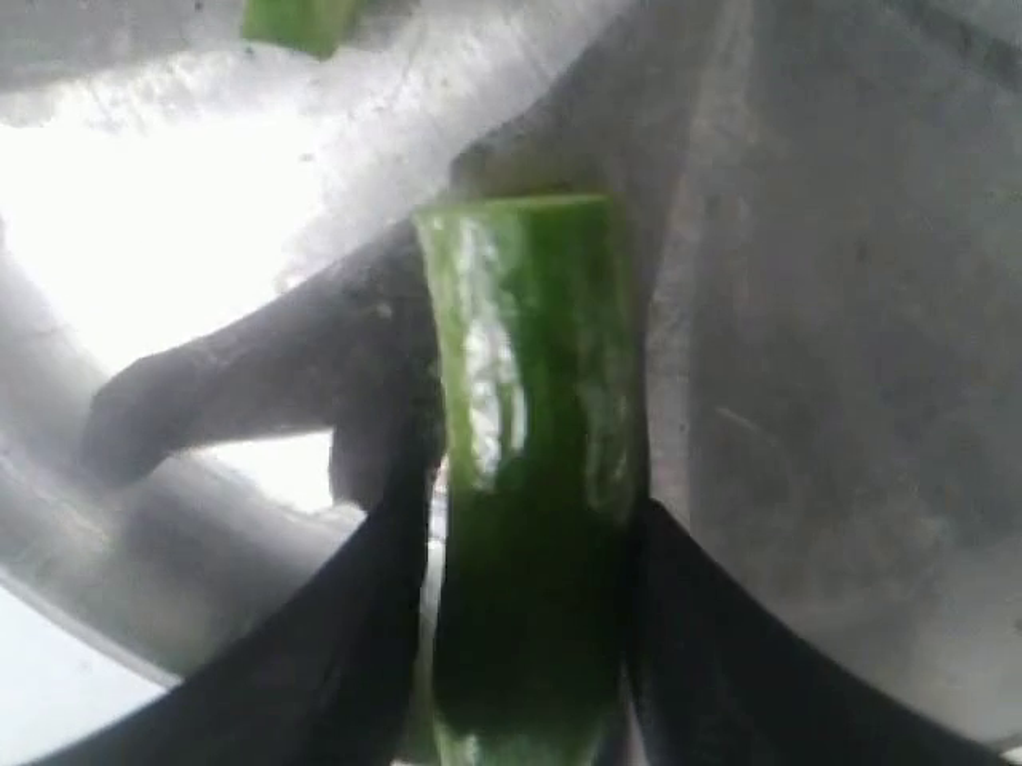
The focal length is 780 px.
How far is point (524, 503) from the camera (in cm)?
9.4
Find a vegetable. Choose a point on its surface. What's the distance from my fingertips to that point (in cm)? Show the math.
Where the fingertips would meet: pixel (519, 557), depth ≈ 12.0 cm
Vegetable: pixel (527, 353), depth ≈ 9.1 cm
Forward = object depth - fingertip depth = 9.1 - 12.0 = -2.9 cm
Right of the fingertips ≈ 0.1 cm
Down from the fingertips ≈ -3.1 cm
Total distance = sqrt(forward^2 + right^2 + down^2) = sqrt((-2.9)^2 + 0.1^2 + (-3.1)^2) = 4.2 cm
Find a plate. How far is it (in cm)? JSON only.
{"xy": [847, 319], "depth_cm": 11.3}
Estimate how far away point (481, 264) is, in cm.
9.1
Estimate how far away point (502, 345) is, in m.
0.092
